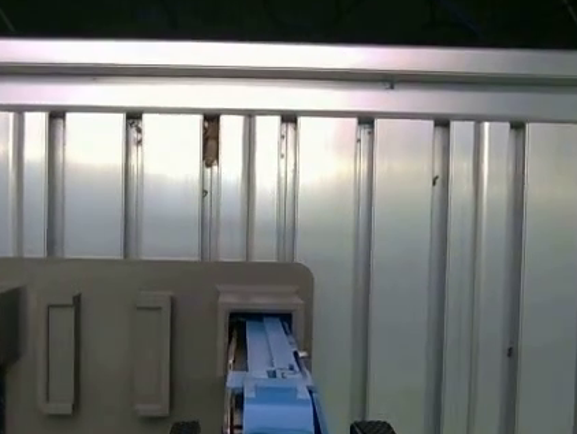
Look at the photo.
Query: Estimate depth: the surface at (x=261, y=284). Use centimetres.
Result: 27.3 cm
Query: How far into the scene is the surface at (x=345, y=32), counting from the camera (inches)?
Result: 44.1 in
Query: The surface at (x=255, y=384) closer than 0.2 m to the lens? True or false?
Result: true
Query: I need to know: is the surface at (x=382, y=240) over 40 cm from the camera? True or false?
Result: false
